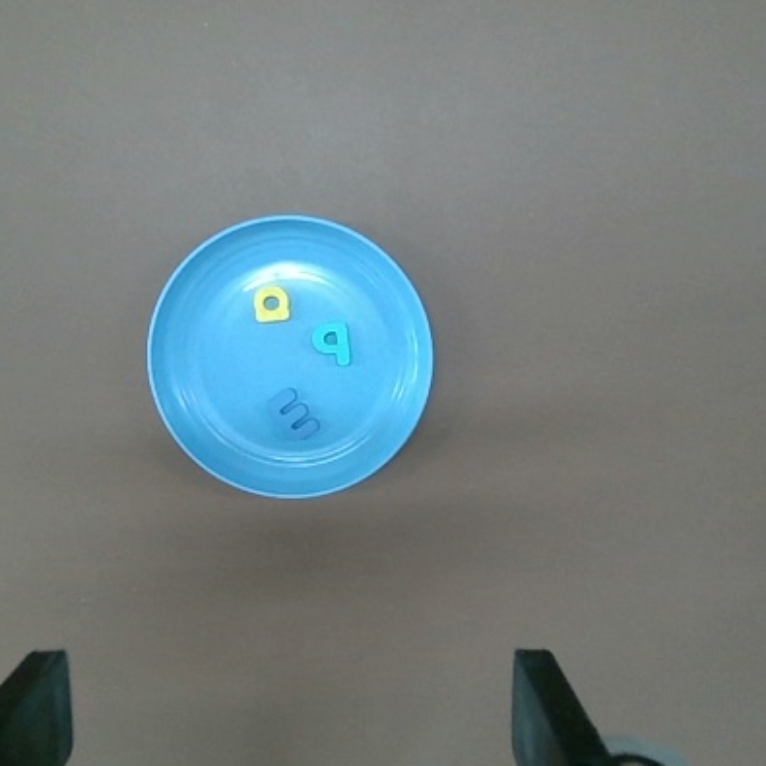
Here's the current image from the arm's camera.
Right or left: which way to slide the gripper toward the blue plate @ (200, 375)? Left.
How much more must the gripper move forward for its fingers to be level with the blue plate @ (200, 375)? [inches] 14.9 inches.
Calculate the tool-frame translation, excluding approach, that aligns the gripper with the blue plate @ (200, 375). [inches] 3.6 inches left, 1.4 inches up.
